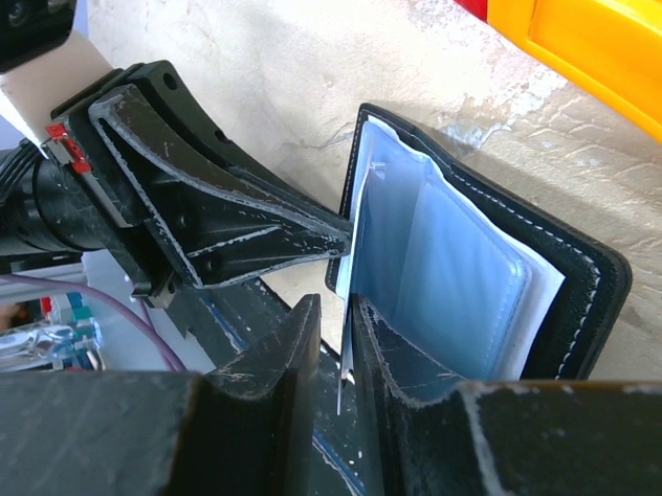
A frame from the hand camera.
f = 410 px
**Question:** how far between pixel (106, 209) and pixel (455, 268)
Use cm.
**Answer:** The estimated distance from pixel (455, 268) to pixel (106, 209) is 14.6 cm.

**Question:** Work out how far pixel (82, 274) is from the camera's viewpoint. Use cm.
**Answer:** The camera is separated from pixel (82, 274) by 69.8 cm.

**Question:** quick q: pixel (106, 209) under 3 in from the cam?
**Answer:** no

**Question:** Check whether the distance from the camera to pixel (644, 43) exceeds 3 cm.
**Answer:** yes

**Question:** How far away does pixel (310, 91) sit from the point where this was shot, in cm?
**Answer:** From where the picture was taken, pixel (310, 91) is about 22.8 cm away.

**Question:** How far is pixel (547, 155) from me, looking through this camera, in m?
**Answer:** The distance from the camera to pixel (547, 155) is 0.142 m.

